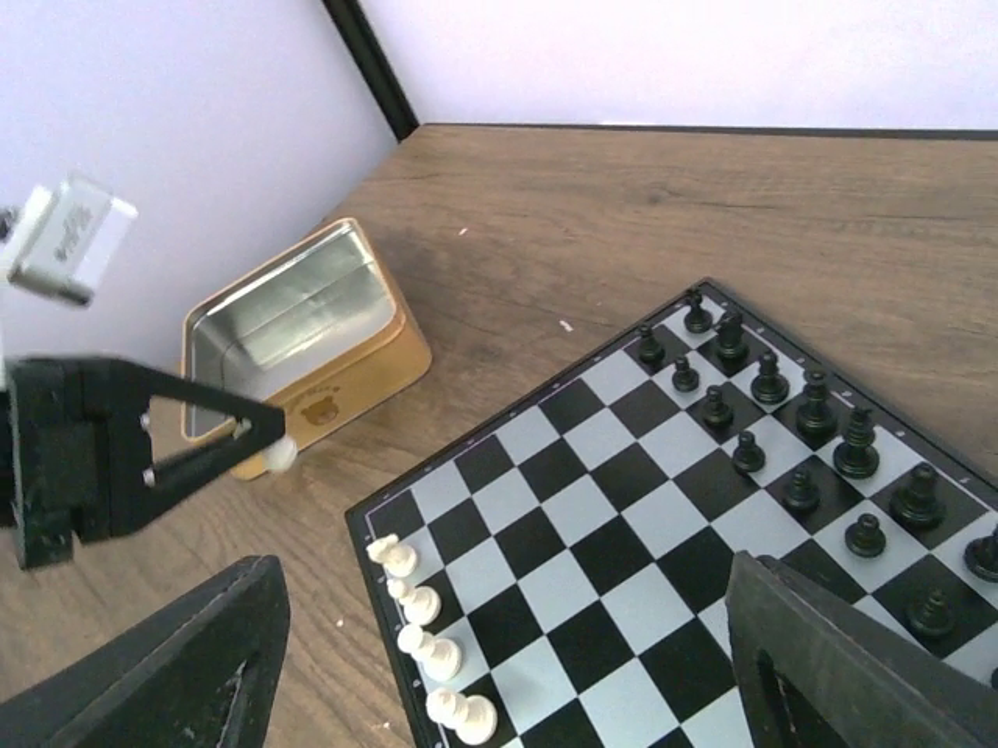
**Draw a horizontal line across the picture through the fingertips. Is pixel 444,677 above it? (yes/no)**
No

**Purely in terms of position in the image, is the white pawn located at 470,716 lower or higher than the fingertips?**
Lower

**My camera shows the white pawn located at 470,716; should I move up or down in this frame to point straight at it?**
down

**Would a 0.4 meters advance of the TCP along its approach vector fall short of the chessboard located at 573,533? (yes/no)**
No

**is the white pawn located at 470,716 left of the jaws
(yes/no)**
Yes

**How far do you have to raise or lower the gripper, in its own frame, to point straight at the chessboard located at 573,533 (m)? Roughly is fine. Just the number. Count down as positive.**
0.14

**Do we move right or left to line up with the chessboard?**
right

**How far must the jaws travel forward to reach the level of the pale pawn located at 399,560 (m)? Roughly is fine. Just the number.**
0.19

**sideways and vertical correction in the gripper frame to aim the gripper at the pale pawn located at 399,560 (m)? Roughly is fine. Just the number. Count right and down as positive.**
-0.06, 0.16

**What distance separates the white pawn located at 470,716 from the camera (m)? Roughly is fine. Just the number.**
0.27

